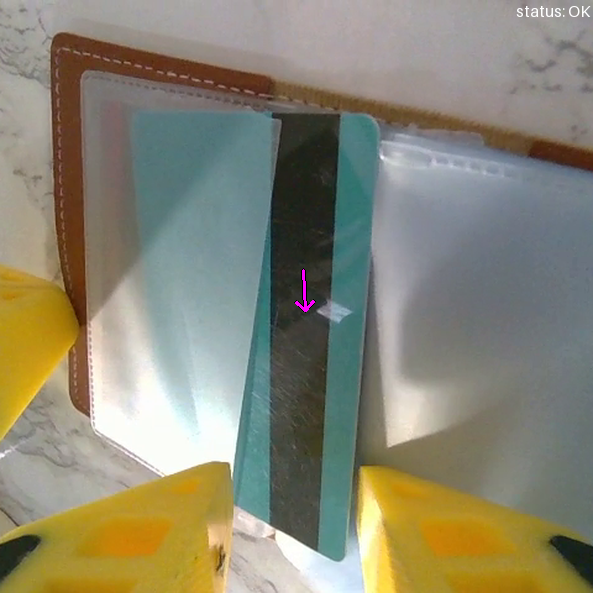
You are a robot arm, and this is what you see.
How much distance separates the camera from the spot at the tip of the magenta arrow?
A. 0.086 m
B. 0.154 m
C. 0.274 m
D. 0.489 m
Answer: A. 0.086 m
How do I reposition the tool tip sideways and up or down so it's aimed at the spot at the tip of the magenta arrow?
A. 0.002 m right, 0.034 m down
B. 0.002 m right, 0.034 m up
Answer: B. 0.002 m right, 0.034 m up
